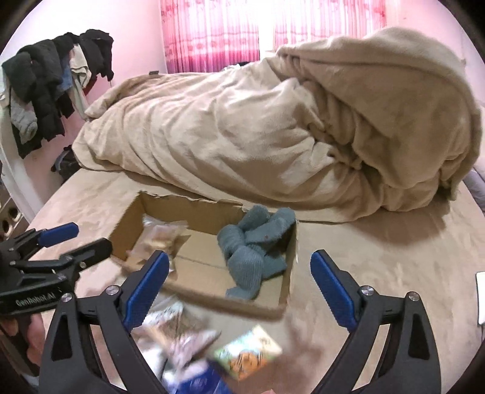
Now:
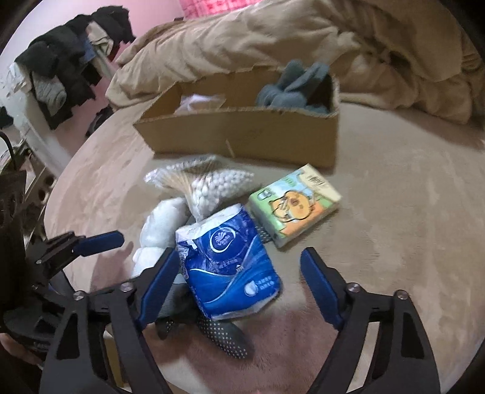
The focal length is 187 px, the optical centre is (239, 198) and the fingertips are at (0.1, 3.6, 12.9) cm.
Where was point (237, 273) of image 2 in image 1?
out of view
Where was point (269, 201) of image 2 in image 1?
[228, 360]
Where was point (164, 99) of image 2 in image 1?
[127, 217]
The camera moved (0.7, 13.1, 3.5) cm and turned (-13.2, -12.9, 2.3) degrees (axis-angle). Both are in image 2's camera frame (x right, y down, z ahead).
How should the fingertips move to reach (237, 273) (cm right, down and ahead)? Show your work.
In image 1: out of view, so can't triangulate
Estimated depth ≈ 11.6 cm
Right of the camera ≈ -0.2 cm
Down from the camera ≈ 4.9 cm
From the fingertips = (right, down, depth) - fingertips = (-0.2, 4.9, 11.6) - (0.1, 3.6, 12.9) = (-0.3, 1.3, -1.3) cm
Would closing now pinch that exact spot? yes
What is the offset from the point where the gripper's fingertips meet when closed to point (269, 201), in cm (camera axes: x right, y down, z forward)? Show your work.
In image 1: (228, 360)
Lens distortion: too large to triangulate
Estimated depth ≈ 14.1 cm
Right of the camera = (x - centre x) × depth / focal length = (269 - 239) × 14.1 / 187 = 2.3 cm
Down from the camera = (y - centre y) × depth / focal length = (201 - 198) × 14.1 / 187 = 0.2 cm
From the fingertips = (right, down, depth) - fingertips = (2.3, 0.2, 14.1) - (0.1, 3.6, 12.9) = (2.2, -3.4, 1.2) cm
Would closing now pinch that exact spot? no
